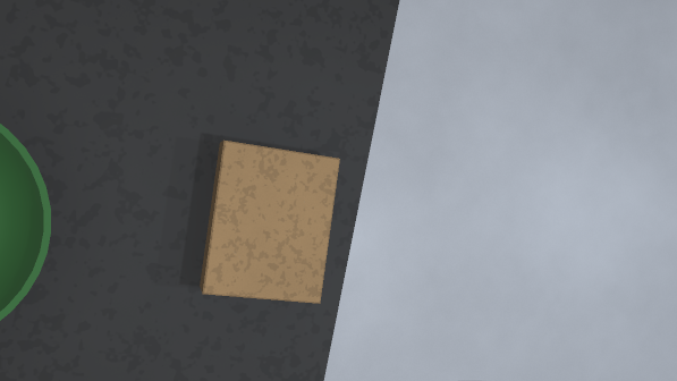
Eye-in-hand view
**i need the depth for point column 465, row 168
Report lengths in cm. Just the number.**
35.0

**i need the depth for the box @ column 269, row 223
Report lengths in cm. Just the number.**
29.3

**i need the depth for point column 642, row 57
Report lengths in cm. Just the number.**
38.4

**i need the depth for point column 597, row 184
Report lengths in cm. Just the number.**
37.6

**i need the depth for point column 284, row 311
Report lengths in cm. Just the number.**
32.0

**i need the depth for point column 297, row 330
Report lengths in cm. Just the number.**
32.3

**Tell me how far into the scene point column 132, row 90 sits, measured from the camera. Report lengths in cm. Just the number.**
29.6

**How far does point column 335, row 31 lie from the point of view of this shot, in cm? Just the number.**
32.5

